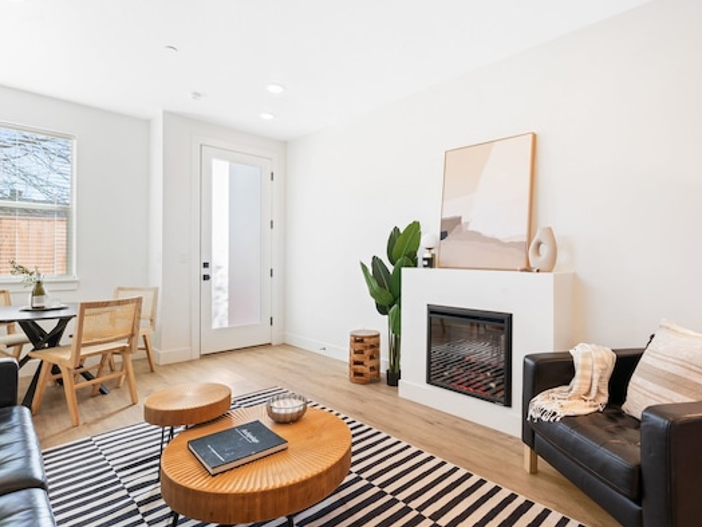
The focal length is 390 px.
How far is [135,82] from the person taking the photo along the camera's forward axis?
359 cm

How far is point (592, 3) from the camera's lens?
226cm

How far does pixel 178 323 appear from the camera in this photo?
14.6 ft

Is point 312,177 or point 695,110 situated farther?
point 312,177

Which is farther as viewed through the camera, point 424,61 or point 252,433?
point 424,61

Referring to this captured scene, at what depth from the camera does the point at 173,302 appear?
4429mm

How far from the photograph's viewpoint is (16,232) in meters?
3.93

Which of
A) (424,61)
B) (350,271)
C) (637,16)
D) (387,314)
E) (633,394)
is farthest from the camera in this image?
(350,271)

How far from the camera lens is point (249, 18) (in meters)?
2.55

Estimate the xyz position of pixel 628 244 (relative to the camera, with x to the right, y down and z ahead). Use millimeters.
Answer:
(1724, -116, 2304)

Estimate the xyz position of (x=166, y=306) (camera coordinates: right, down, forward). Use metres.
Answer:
(-2.00, 0.47, 4.39)

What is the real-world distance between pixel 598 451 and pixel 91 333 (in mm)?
3207

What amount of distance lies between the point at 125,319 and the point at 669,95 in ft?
13.0

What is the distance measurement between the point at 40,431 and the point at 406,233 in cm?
300

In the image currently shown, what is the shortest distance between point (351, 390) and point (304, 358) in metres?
1.18

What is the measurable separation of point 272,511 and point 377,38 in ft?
9.30

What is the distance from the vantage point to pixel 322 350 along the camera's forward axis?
468 cm

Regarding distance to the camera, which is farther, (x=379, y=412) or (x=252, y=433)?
(x=379, y=412)

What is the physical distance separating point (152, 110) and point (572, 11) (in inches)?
158

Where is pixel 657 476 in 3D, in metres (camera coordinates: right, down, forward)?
(1.06, 0.73, 1.28)

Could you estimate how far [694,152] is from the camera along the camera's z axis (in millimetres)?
2054

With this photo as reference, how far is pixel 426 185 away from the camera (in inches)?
139

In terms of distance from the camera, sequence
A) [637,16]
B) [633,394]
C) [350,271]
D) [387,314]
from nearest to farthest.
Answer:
1. [633,394]
2. [637,16]
3. [387,314]
4. [350,271]
